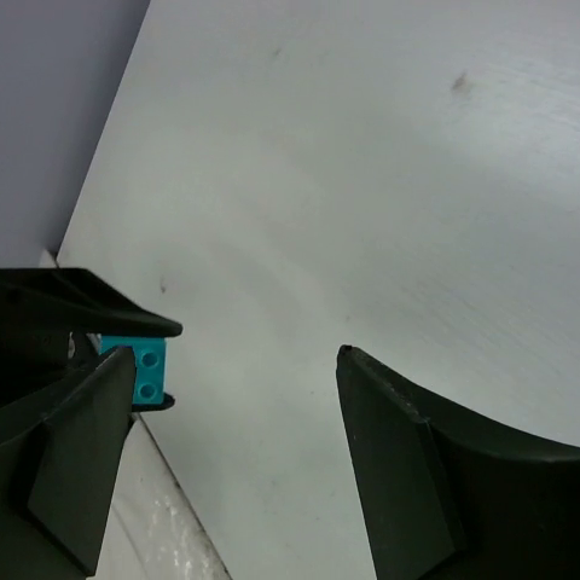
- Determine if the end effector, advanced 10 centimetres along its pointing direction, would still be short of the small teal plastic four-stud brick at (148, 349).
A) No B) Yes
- A
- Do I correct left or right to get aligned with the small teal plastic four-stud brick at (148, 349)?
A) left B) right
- A
